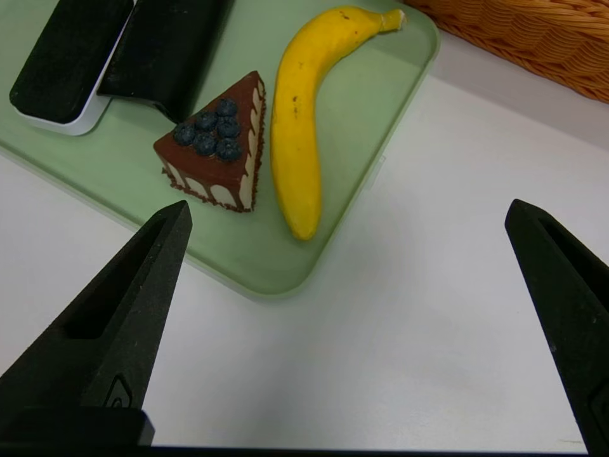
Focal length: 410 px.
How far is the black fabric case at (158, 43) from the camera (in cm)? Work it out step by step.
Real span ≈ 6.6 cm
Edge pixels: (125, 30), (207, 63)
Span in the image = sqrt((207 - 125)^2 + (63 - 30)^2) = 88 px
Depth = focal length * real span / span in the image = 410 * 6.6 / 88 = 30.8 cm
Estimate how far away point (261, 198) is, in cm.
30.8
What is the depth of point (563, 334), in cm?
9.0
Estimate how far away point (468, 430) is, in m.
0.261
